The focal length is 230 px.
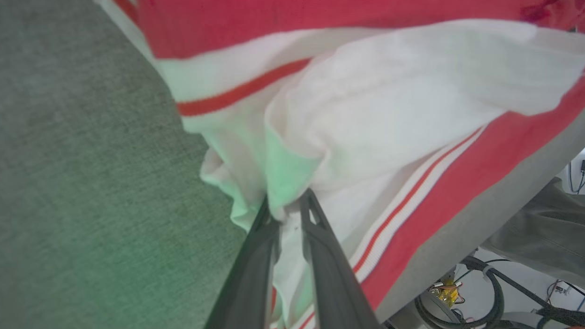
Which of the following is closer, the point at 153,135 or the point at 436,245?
the point at 153,135

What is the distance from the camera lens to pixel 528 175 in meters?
0.23

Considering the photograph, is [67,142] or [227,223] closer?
[67,142]

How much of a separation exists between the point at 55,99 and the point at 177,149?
1.52 inches

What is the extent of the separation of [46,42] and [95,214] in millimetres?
56

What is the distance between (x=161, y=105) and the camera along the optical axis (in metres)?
0.08

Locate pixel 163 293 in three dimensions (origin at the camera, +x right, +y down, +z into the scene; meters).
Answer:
(-0.055, 0.055, 0.094)

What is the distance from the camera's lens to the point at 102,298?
8.4 centimetres

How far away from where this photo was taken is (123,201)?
8.2 cm

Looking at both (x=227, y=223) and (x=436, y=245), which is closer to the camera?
(x=227, y=223)

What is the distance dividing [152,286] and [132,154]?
0.180ft

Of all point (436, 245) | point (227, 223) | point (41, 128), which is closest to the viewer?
point (41, 128)

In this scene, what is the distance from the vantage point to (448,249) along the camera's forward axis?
0.19 meters

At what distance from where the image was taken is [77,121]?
73 millimetres

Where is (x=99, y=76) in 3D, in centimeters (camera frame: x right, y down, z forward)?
(-6.3, -2.9, 7.3)

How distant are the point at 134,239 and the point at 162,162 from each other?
32 millimetres

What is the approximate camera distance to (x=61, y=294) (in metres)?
0.08

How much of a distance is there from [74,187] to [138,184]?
19 mm

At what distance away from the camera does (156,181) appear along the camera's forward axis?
8.5 cm

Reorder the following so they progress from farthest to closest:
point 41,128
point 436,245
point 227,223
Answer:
point 436,245, point 227,223, point 41,128

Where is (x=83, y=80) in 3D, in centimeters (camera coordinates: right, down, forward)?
(-6.7, -2.7, 7.2)

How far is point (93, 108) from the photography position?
0.242ft

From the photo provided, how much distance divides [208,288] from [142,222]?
0.141 feet
